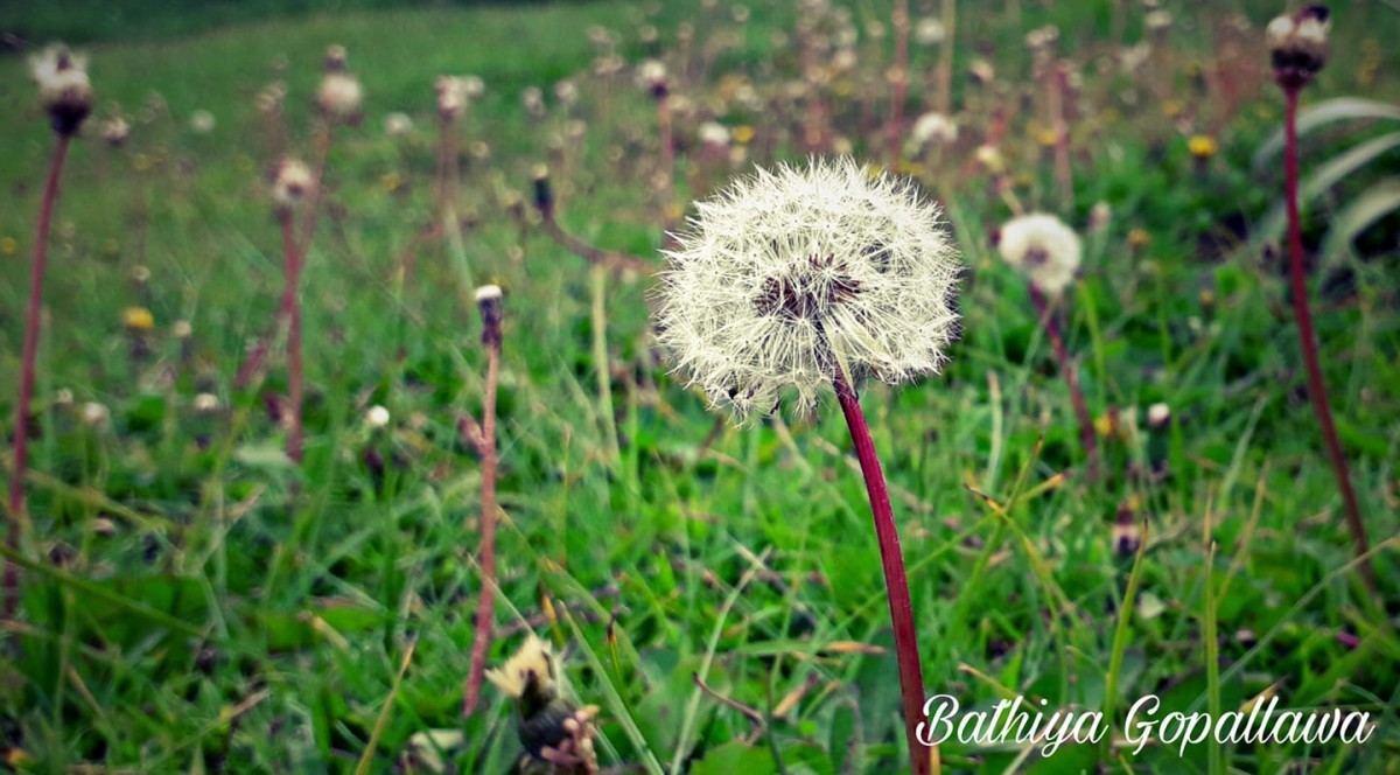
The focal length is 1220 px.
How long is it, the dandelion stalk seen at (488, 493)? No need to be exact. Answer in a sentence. I'd guess 8 cm.
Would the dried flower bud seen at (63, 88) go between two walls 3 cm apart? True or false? true
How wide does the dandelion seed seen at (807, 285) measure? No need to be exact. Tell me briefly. 5 cm, roughly.
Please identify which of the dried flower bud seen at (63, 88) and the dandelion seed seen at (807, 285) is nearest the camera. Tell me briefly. Should be the dandelion seed.
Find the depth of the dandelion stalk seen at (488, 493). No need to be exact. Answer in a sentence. I'd say 24 cm.
